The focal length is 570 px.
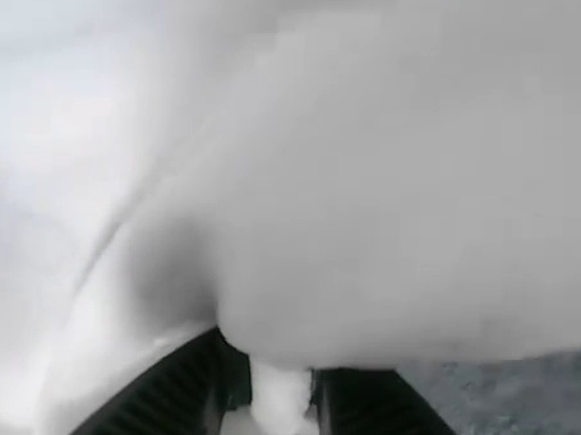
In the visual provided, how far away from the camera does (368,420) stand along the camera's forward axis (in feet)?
0.314

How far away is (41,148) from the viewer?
0.377 feet

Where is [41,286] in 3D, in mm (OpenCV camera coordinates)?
(-54, 15, 127)

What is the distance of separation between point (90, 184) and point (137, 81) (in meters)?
0.024

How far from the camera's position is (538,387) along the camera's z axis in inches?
5.10

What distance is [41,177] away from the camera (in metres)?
0.117

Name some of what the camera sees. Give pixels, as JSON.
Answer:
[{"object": "white shirt", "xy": [400, 185]}]

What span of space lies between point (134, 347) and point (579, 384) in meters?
0.102

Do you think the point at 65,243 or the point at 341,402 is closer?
the point at 341,402

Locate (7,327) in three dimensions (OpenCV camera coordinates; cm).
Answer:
(-6.4, 2.5, 13.2)

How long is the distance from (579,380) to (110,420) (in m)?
0.101

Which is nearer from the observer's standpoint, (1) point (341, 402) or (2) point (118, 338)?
(1) point (341, 402)

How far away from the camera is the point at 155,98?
0.110 metres

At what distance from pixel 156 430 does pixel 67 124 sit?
0.060 m

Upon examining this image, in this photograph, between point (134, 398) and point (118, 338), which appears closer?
point (134, 398)

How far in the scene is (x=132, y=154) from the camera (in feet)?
0.374

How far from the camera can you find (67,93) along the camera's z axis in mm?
111

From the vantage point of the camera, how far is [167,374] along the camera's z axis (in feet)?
0.346
